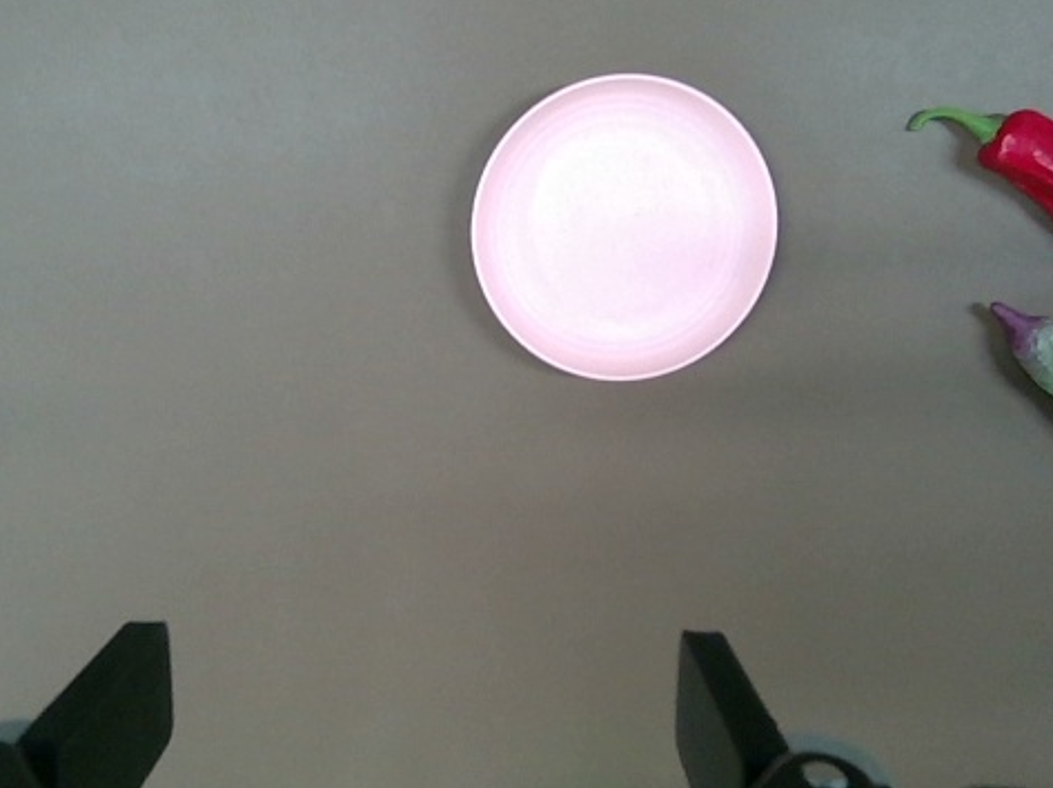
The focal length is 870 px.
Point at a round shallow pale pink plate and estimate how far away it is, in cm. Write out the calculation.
Pixel: (624, 201)
Opposite edges: (624, 74), (624, 379)
Size in the image = 379 − 74 = 305 px
Physical size ≈ 19.8 cm
Depth = focal length × physical size / size in the image = 870 × 19.8 / 305 = 56.5 cm
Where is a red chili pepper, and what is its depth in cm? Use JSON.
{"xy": [1025, 145], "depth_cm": 54.0}
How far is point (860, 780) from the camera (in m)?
0.105
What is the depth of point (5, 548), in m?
0.647
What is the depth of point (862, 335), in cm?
59.8
